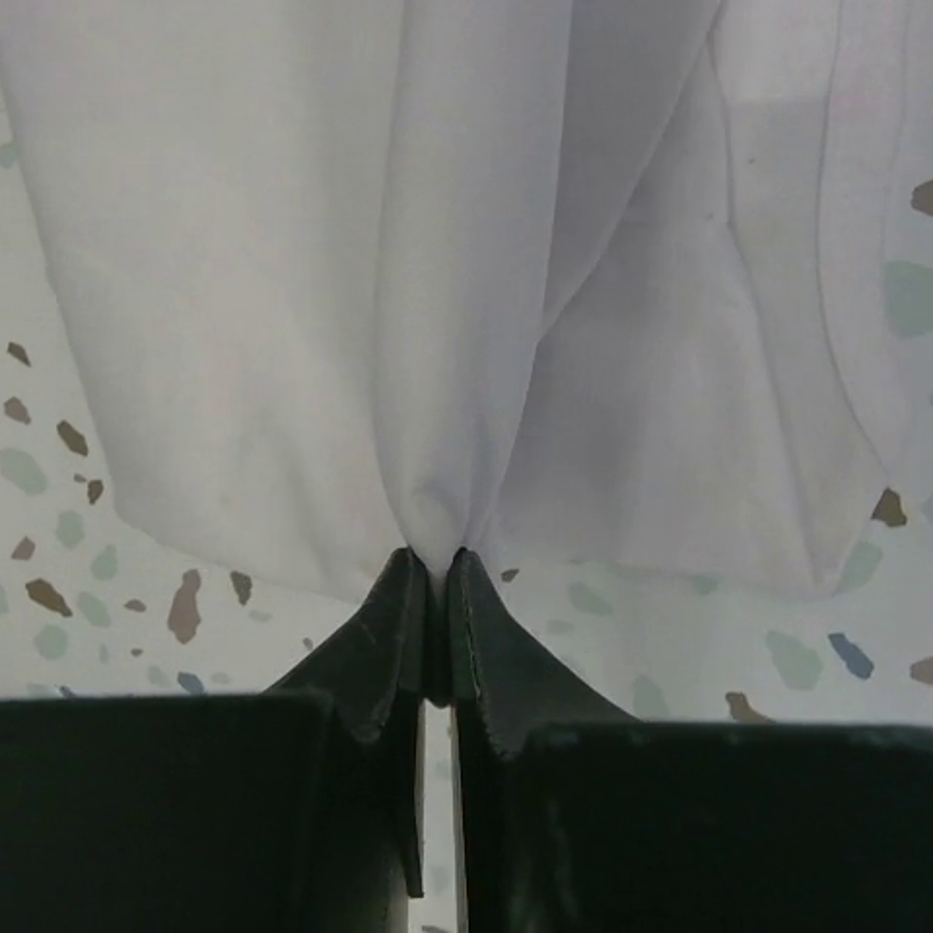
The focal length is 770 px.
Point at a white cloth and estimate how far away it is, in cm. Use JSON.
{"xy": [440, 276], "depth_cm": 13.7}
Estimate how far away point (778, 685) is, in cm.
21.7
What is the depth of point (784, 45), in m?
0.167
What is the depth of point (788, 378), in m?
0.190
